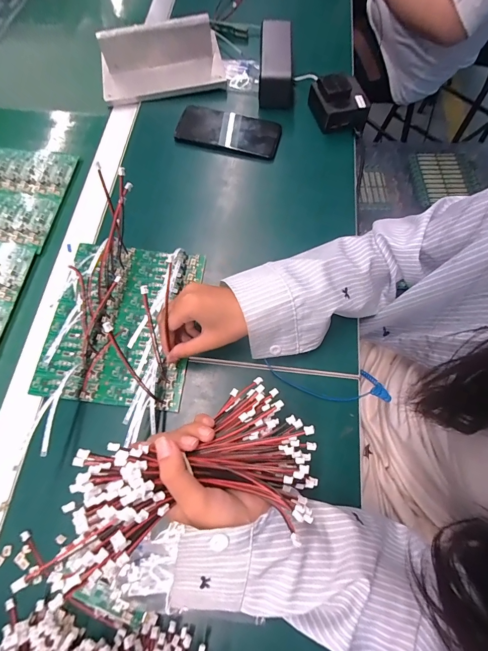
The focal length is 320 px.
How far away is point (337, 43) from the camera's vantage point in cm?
61.9

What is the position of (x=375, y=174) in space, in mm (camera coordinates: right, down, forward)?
(364, -418, 899)

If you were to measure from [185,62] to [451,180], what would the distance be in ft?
2.53

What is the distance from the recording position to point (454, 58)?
77.8 cm

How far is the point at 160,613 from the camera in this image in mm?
289

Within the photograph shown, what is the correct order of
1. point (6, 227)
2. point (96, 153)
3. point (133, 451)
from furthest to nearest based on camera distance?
point (96, 153)
point (6, 227)
point (133, 451)

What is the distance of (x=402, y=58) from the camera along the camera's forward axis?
0.78m

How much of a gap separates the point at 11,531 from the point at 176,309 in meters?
0.27

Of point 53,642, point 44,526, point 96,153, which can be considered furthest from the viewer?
point 96,153

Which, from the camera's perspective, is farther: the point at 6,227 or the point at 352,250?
the point at 6,227

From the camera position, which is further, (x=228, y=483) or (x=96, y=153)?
(x=96, y=153)

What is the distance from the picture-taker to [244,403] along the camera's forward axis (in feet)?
0.91

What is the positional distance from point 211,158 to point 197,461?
1.409 feet

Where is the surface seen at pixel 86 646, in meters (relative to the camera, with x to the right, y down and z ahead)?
(-0.130, 0.265, 0.267)

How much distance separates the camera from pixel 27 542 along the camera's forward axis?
308 mm

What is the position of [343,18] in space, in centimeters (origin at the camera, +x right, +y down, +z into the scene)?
(18.5, -56.8, 60.0)

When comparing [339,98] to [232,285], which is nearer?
[232,285]

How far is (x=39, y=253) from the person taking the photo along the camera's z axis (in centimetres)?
42.0

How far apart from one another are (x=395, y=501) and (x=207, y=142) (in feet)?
1.84

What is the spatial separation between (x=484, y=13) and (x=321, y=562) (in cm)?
88.0

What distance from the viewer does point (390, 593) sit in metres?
0.26

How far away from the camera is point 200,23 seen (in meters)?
0.49

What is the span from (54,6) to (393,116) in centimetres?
111.4
